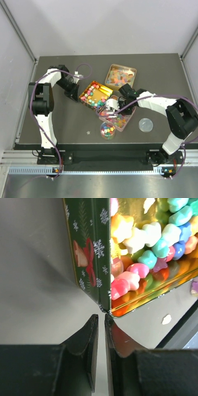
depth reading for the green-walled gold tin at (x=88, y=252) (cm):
10.7
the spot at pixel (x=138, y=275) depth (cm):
14.7
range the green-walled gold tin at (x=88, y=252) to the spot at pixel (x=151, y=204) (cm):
8.6
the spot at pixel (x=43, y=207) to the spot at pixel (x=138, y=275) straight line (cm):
9.3
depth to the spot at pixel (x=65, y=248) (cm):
13.1
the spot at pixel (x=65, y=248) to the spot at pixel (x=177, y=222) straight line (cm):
11.4
